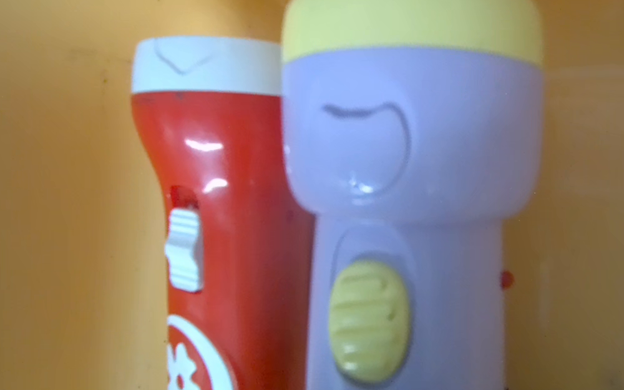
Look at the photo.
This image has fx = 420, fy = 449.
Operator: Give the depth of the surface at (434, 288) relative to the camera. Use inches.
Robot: 2.7in
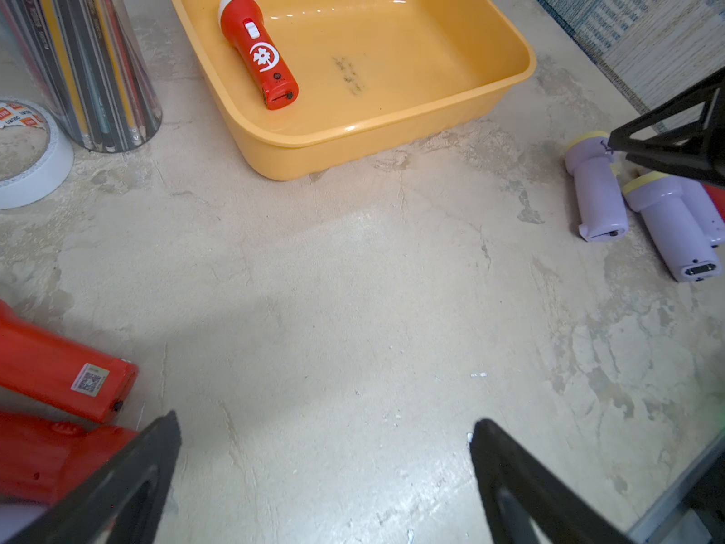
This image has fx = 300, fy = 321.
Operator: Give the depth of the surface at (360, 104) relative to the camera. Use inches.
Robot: 13.8in
